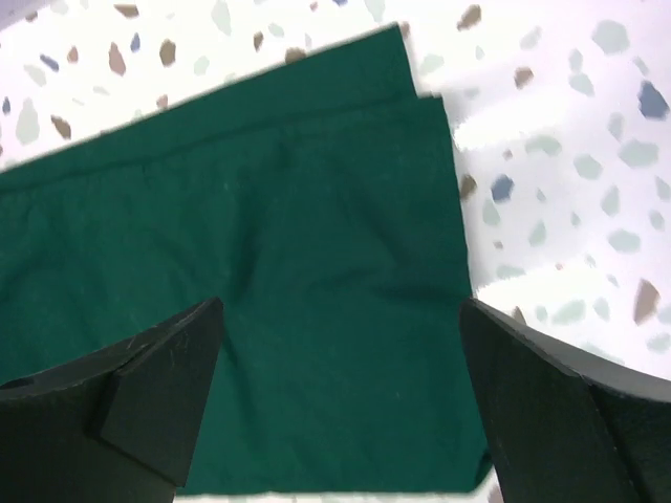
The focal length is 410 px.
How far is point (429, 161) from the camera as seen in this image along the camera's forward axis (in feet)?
0.83

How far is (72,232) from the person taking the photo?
0.31 meters

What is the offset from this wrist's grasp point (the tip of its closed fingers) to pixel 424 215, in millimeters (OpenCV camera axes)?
(52, -45, 111)

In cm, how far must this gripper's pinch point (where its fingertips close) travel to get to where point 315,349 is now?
15.9

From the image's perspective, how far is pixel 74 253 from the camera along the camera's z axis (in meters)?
0.32

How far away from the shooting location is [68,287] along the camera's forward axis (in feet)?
1.07

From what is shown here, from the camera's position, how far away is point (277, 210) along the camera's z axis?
27.9 centimetres

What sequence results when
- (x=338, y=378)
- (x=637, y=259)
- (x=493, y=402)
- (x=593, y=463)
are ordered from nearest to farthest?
(x=593, y=463) → (x=493, y=402) → (x=637, y=259) → (x=338, y=378)

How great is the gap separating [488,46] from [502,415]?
209 mm

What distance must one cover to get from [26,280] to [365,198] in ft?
0.94

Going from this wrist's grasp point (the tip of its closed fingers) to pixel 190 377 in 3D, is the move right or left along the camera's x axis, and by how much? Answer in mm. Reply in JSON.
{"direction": "left", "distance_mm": 43}

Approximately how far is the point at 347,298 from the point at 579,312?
149 millimetres

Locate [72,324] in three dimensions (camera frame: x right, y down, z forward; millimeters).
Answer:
(-222, 54, 334)

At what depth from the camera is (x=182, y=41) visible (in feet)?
0.87

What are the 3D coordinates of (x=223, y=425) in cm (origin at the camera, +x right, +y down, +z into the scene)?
(-9.6, 13.5, 32.9)

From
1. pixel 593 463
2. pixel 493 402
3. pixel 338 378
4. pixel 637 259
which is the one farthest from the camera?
pixel 338 378

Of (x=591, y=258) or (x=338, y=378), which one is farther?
(x=338, y=378)

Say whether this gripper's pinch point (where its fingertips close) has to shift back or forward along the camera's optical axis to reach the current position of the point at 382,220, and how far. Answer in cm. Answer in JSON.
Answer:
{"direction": "forward", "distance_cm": 11.7}

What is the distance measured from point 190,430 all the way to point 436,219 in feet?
0.62

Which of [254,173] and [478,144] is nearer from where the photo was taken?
[478,144]

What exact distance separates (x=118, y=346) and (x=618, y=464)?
0.337 ft

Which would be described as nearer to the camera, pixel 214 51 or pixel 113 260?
pixel 214 51

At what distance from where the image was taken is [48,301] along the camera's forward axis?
0.33m

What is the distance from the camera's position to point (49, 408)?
0.203 ft

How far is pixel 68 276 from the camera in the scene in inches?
12.77

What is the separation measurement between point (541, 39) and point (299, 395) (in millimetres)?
281

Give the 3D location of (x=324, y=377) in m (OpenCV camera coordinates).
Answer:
(-0.014, 0.088, 0.304)
